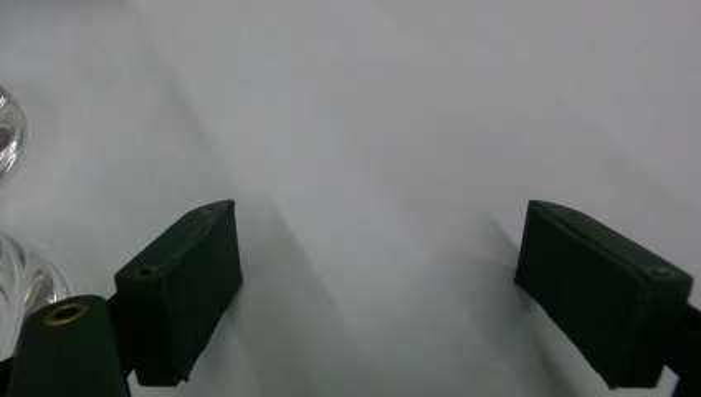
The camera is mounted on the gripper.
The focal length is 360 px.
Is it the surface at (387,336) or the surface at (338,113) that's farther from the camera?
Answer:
The surface at (338,113)
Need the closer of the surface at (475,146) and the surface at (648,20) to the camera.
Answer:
The surface at (475,146)
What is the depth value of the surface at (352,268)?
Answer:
0.102 metres
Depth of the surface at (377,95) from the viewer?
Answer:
0.133 metres
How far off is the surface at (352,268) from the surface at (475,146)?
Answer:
0.060 metres
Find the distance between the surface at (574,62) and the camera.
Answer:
0.141 metres
